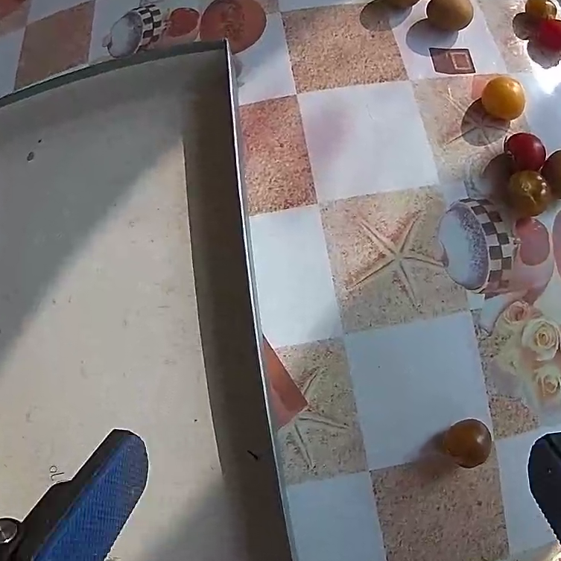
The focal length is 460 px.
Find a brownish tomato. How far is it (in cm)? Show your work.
Location: (468, 443)
Edge pixels: (453, 459), (484, 424)
Size in the image = sqrt((484 - 453)^2 + (459 - 424)^2) = 47 px
Real size ≈ 2.1 cm
Distance = focal length * real size / size in the image = 460 * 2.1 / 47 = 20.6 cm
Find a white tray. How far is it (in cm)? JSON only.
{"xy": [48, 314], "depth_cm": 20.9}
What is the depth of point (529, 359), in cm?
21.6
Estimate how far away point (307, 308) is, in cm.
21.8
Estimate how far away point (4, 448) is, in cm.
19.8
